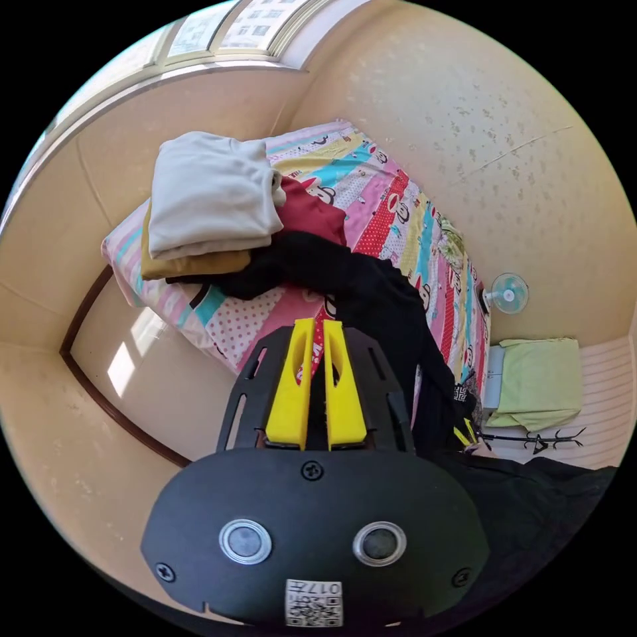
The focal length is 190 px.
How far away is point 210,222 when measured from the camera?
0.246 metres

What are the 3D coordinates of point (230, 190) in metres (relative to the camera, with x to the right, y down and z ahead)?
(-0.157, -0.232, 0.250)

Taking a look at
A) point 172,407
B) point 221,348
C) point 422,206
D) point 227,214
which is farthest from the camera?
point 422,206

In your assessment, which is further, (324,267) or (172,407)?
(172,407)

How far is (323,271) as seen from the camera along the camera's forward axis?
1.593 feet

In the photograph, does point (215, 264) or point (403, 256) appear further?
point (403, 256)

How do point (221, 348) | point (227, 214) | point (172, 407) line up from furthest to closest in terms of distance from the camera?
point (172, 407), point (221, 348), point (227, 214)

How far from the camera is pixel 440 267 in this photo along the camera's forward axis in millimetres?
1013

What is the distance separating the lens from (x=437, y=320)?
86.4 cm

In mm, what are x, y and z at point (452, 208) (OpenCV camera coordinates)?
(1062, -945, 1118)

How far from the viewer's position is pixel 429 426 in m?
0.617

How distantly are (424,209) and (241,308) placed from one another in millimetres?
1397

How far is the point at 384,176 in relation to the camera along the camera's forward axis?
91.6cm

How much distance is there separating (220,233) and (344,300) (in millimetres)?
400

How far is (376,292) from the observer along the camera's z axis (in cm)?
60.8

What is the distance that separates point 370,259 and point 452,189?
1.212 meters

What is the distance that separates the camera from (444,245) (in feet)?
3.575

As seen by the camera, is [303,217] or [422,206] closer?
[303,217]

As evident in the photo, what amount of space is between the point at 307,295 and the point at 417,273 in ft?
2.023

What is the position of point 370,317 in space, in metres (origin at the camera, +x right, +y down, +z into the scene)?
(0.160, -0.025, 0.597)

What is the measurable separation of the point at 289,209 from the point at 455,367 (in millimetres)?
1113

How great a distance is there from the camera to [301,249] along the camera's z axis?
0.416 meters

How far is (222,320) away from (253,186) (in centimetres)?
29.7
